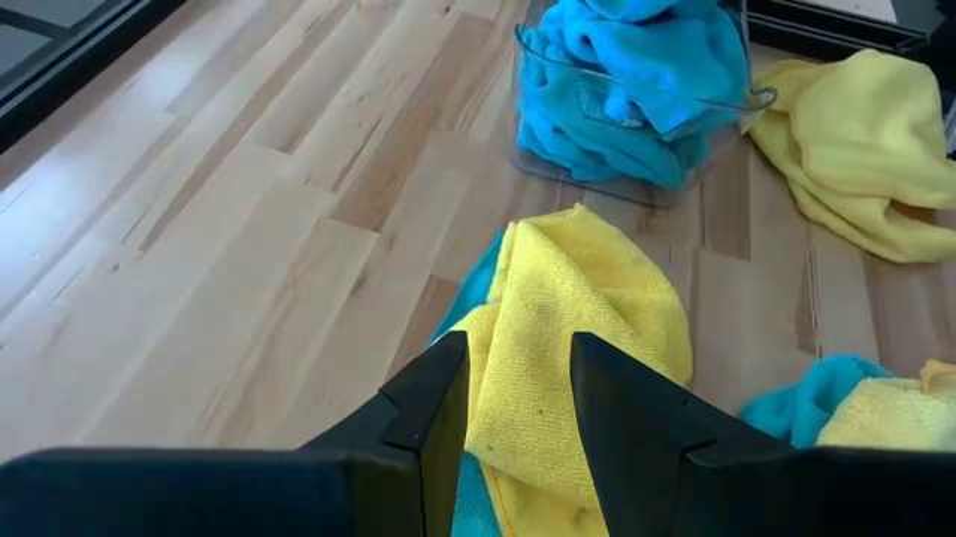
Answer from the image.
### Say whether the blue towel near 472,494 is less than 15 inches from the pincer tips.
Yes

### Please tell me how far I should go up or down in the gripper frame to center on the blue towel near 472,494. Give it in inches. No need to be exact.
down 5

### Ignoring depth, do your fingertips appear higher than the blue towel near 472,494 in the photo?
Yes

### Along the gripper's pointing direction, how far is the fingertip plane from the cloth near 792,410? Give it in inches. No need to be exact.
5

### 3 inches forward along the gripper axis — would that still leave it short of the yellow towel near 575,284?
Yes

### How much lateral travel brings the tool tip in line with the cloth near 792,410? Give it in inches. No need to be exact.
right 7

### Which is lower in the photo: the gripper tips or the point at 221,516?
The point at 221,516

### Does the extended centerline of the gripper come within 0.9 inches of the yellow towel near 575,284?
No

